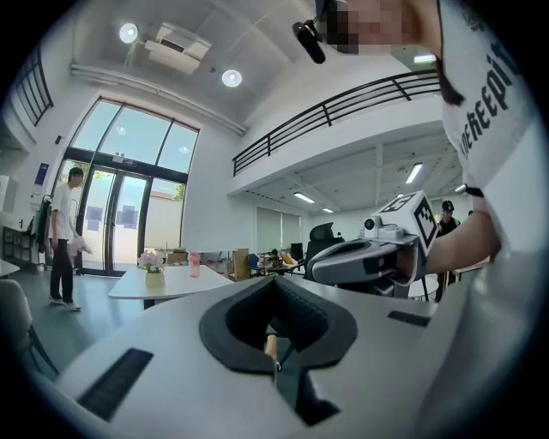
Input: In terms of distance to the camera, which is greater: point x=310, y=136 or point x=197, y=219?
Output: point x=197, y=219
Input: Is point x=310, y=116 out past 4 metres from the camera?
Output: No
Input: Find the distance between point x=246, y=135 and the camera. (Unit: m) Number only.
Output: 3.87
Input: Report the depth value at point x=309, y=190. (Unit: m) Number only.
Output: 4.05
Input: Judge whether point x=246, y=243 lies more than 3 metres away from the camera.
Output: Yes
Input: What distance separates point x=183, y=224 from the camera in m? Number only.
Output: 2.85
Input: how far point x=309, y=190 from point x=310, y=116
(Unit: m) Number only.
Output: 2.25
